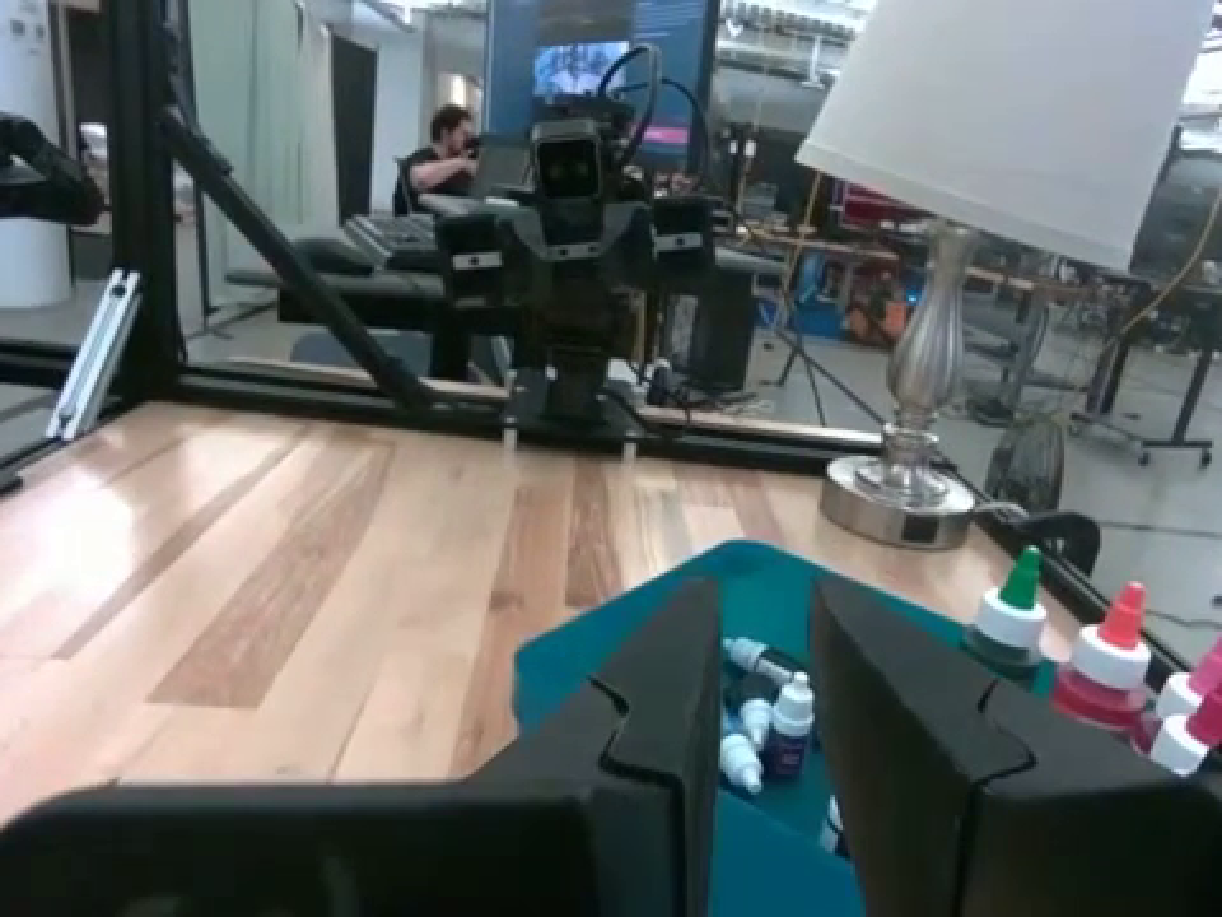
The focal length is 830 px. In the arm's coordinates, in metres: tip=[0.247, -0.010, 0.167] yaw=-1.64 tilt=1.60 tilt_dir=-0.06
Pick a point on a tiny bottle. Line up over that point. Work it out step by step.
Tiny bottle: at (1006, 627)
Going straight down, the gripper lands: below the image
Error right in the image ~ 0.146 m
Error up in the image ~ 0.210 m
Image right, in the arm's axes = (cos(yaw), sin(yaw)) = (cos(-1.64), sin(-1.64)) = (-0.069, -0.998)
Image up, in the arm's axes = (-sin(yaw), cos(yaw)) = (0.998, -0.069)
Move = error right * image right + error up * image up = 0.146 * (-0.069, -0.998) + 0.210 * (0.998, -0.069) = (0.200, -0.160) m
Target = tip + move = (0.247, -0.010) + (0.200, -0.160) = (0.447, -0.170) m
Length of the move = sqrt(0.200**2 + (-0.160)**2) = 0.256 m
Lined up before the move (within 0.02 m)? 0.256 >= 0.02, so no
